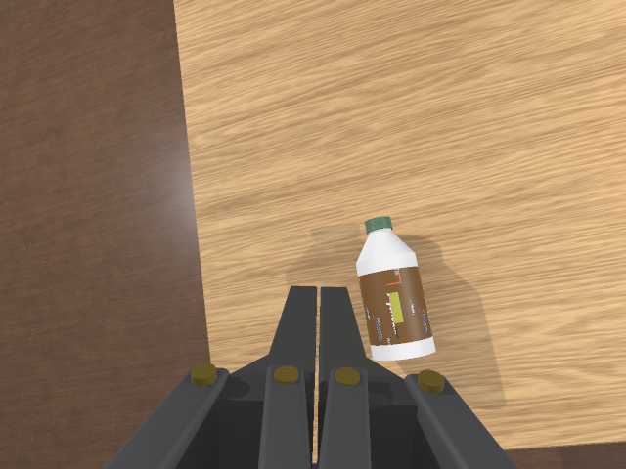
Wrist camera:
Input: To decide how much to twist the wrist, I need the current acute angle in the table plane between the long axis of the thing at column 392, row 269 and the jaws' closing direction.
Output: 79°.
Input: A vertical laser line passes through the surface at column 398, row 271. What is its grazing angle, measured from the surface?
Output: 67°.
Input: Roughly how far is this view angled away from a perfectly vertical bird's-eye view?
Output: 17°.
